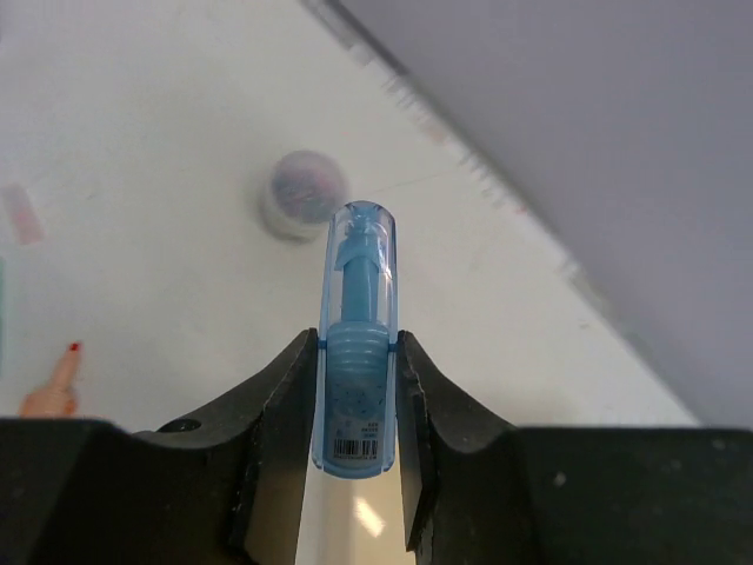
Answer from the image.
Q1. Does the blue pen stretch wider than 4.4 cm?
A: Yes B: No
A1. B

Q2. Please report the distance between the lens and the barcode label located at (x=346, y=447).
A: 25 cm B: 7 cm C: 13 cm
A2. C

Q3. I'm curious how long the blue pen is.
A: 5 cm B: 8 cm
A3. B

